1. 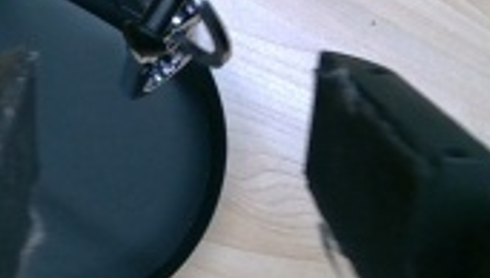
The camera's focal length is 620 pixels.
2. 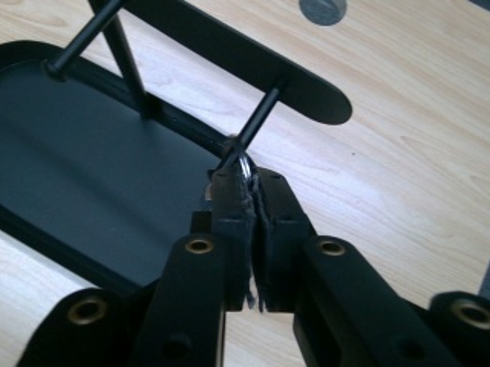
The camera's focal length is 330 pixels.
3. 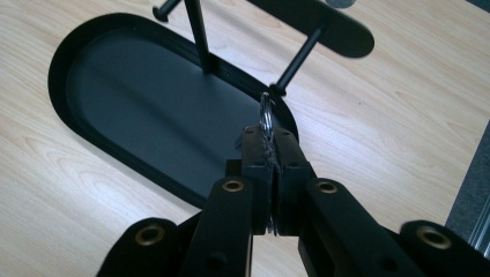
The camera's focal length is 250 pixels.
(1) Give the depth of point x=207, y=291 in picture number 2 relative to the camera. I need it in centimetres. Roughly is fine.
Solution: 6 cm
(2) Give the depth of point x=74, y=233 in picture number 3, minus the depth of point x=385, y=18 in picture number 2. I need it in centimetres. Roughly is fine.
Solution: -7 cm
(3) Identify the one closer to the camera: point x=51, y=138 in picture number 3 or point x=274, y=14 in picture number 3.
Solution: Point x=274, y=14 in picture number 3
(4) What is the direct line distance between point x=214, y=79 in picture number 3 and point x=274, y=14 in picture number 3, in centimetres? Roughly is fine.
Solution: 18 cm
